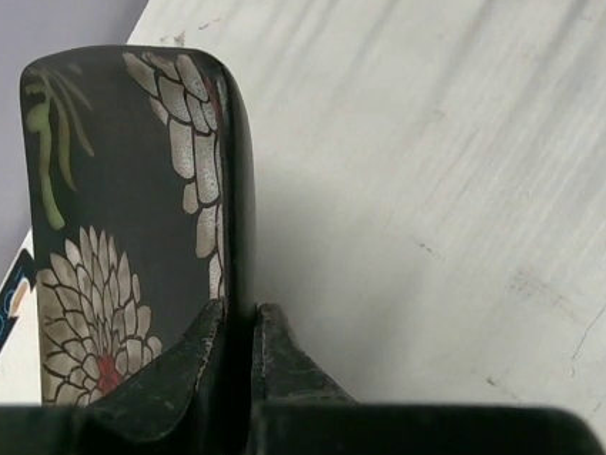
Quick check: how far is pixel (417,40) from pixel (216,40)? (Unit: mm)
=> Approximately 117 mm.
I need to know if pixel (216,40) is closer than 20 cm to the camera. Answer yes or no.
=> No.
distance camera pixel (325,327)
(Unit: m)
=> Approximately 0.208 m.
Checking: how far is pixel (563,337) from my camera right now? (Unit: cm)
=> Approximately 16.2 cm.
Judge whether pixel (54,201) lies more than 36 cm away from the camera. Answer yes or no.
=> No.
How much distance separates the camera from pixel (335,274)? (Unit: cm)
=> Approximately 21.1 cm.
